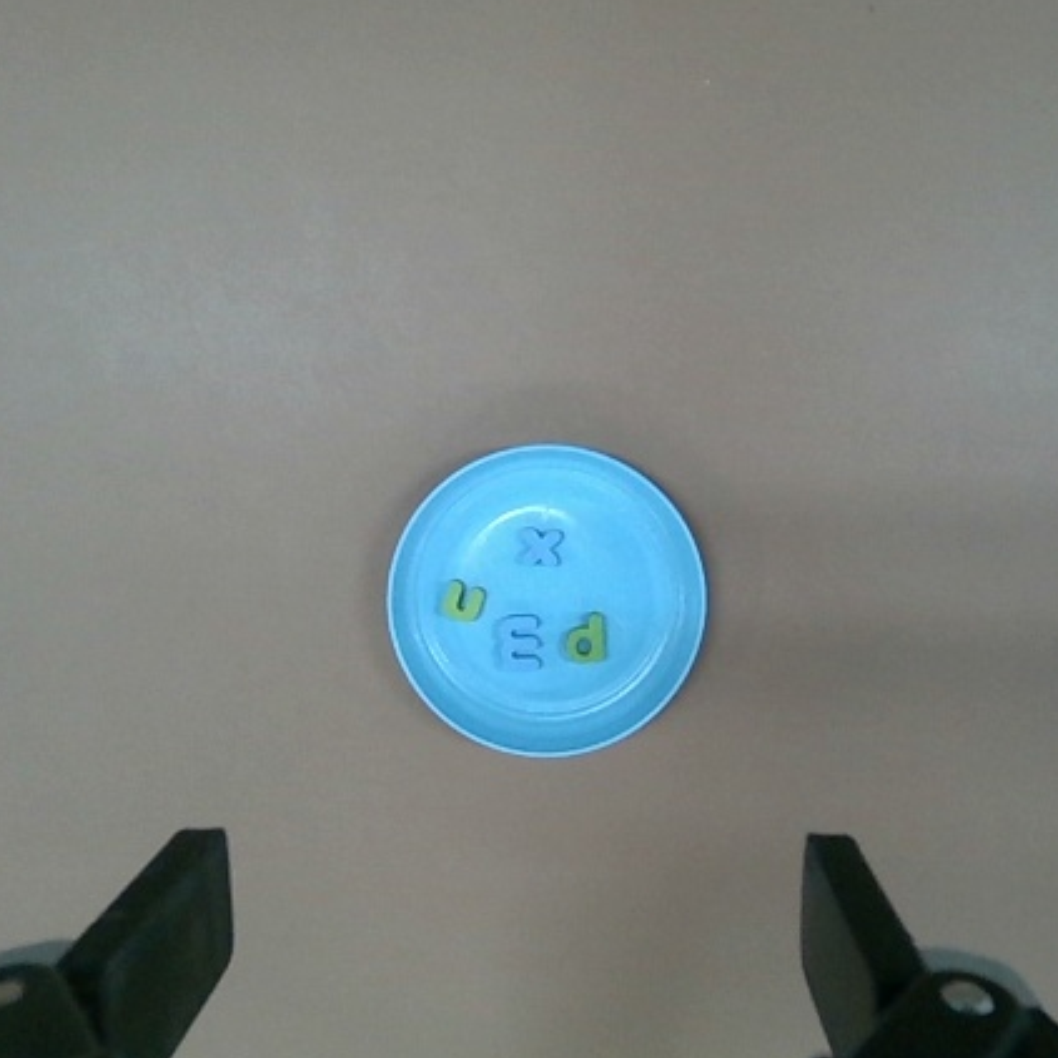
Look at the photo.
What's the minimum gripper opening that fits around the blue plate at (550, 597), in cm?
Approx. 19.9 cm
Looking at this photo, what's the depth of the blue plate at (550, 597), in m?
Approx. 0.630 m
